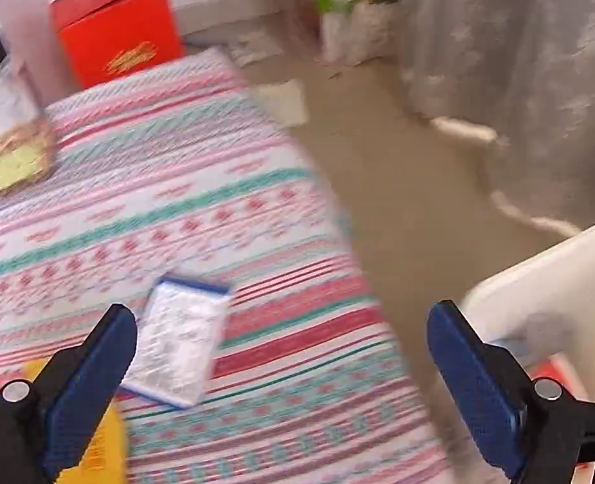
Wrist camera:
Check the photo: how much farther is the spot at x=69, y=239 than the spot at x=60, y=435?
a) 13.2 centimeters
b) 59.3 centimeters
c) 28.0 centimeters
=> c)
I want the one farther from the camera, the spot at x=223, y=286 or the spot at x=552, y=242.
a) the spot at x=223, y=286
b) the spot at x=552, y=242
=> b)
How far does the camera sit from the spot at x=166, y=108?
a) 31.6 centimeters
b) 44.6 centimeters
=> b)
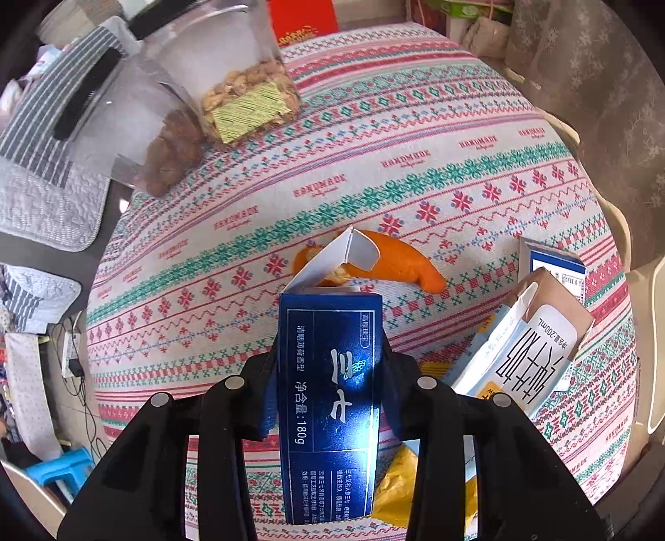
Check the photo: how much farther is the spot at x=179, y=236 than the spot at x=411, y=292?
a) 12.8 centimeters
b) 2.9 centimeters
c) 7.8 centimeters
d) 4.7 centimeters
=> d)
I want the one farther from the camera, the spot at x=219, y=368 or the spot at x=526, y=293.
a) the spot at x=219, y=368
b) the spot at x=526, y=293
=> a)
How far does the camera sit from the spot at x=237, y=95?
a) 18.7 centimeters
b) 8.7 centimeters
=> a)
